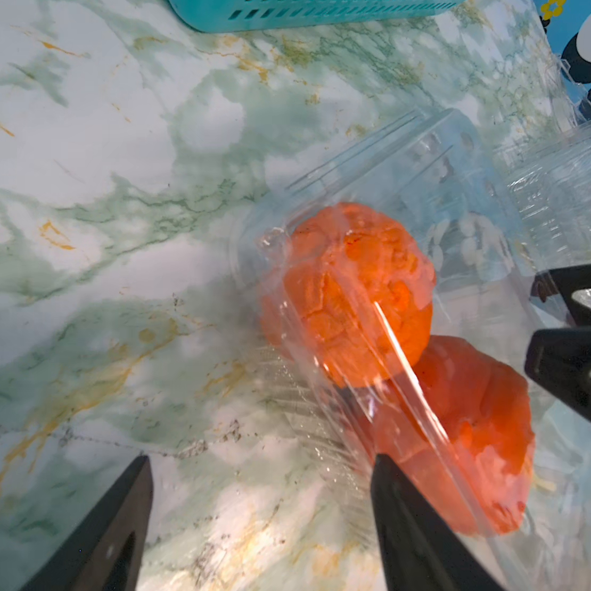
To be in line with the teal basket @ x=222, y=1, the fingertips should slide 0.015 metres to the left.
The side-to-side move that centers the gripper on the container @ x=385, y=278 is 0.048 metres to the right.
The TCP, moving up or down in the tool frame to center on the container @ x=385, y=278, needs to go 0.026 metres up.
From the look of it, the container @ x=385, y=278 is 0.133 metres from the camera.
